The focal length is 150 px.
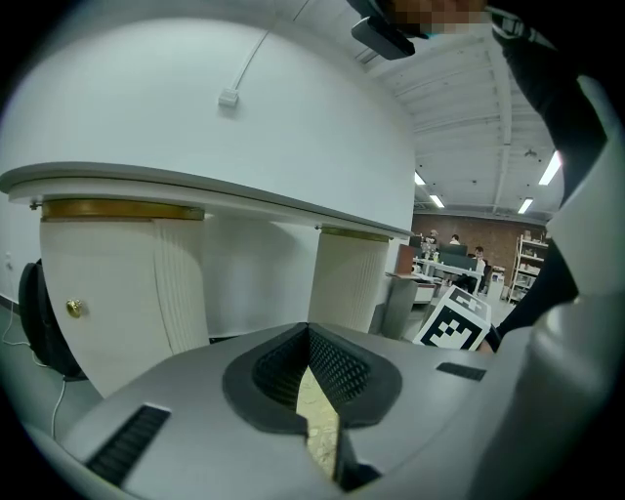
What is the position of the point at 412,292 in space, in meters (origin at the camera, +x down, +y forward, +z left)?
(0.353, 1.094, -0.878)

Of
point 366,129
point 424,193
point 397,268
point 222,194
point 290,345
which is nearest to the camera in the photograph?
point 290,345

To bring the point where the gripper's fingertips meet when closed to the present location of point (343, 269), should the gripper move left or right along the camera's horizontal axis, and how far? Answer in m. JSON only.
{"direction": "right", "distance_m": 0.102}

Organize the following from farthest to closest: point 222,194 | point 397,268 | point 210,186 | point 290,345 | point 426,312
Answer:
1. point 397,268
2. point 426,312
3. point 222,194
4. point 210,186
5. point 290,345

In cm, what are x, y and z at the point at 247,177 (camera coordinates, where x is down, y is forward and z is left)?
(-34.2, 60.8, 28.7)

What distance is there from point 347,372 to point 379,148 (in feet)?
4.773

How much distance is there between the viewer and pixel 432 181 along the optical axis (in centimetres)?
294.3

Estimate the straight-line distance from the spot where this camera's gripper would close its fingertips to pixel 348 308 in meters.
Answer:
0.421

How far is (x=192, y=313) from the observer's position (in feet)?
0.859

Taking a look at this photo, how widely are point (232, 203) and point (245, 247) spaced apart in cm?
55.3

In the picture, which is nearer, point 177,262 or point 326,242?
point 177,262

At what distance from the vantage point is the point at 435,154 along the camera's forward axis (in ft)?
6.421

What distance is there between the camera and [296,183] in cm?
73.6

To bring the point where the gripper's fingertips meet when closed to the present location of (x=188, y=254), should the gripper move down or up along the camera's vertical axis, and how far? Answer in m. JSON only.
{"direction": "up", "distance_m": 0.048}

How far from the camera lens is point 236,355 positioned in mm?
62

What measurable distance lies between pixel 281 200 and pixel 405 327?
1516mm

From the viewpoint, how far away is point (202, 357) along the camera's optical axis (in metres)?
0.055

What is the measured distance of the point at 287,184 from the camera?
71.3 centimetres

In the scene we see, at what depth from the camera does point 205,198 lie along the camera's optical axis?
0.470 ft

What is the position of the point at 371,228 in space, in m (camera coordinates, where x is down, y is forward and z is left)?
(-0.058, 0.348, -0.152)

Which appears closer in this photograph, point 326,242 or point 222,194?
point 222,194

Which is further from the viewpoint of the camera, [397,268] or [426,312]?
[397,268]

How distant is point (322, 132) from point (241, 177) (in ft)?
1.867

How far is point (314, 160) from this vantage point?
0.764 m

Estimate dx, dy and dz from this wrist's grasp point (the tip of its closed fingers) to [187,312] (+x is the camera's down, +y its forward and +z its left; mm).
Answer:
(71, 128, 259)

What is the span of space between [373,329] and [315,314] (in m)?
1.178

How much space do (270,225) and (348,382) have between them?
720mm
